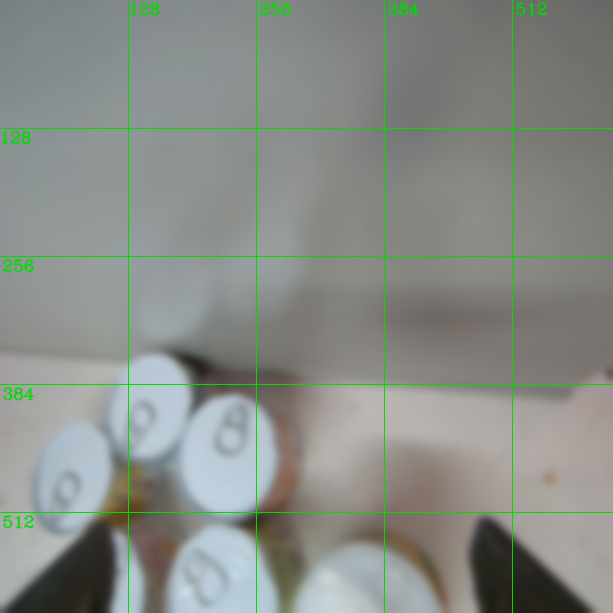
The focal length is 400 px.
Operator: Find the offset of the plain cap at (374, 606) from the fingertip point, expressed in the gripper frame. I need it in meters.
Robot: For the jaws to reach the plain cap at (374, 606), they need to travel 0.044 m right, 0.113 m down and 0.049 m forward.
